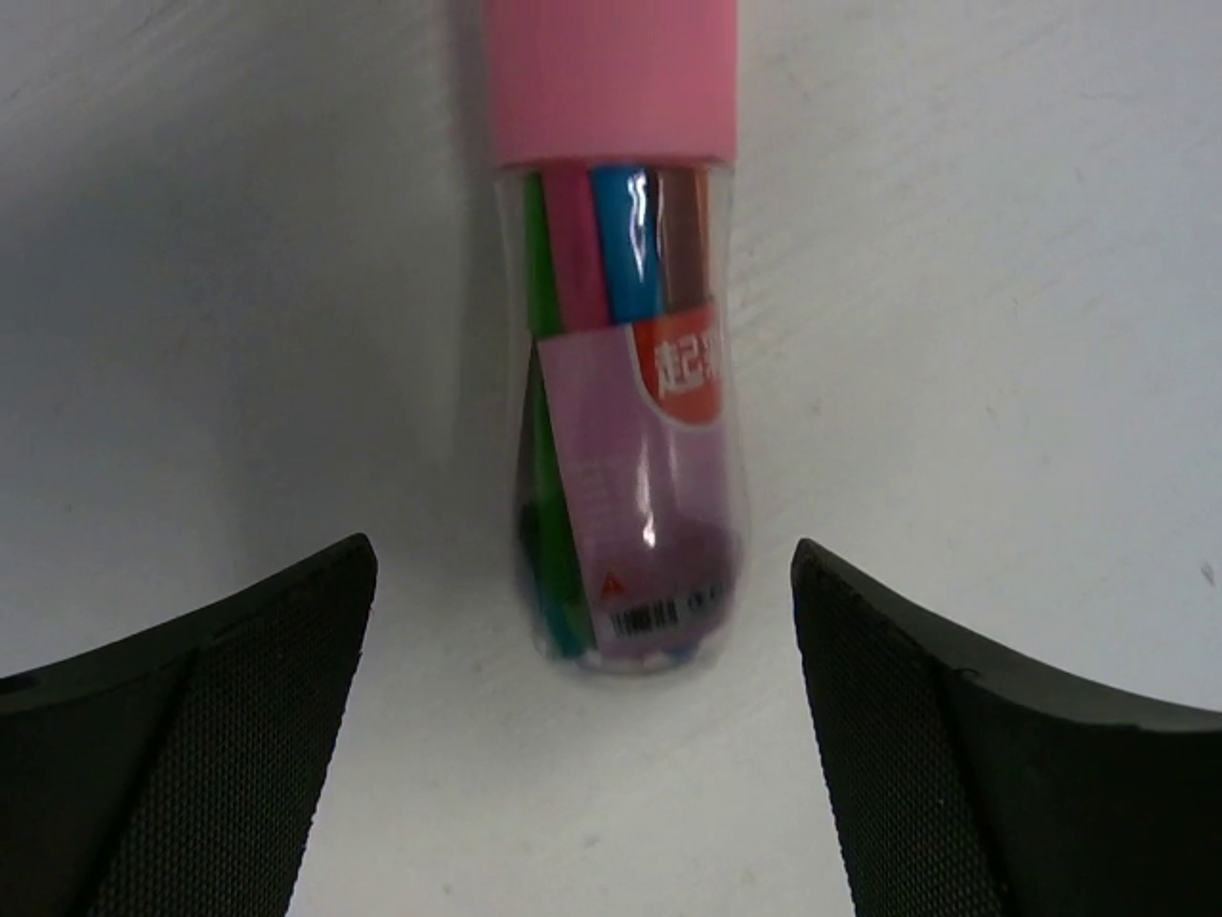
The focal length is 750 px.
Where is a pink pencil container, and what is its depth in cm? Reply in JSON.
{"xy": [613, 90], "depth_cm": 10.9}
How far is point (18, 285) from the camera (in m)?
0.137
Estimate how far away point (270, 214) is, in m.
0.141
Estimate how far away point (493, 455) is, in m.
0.166
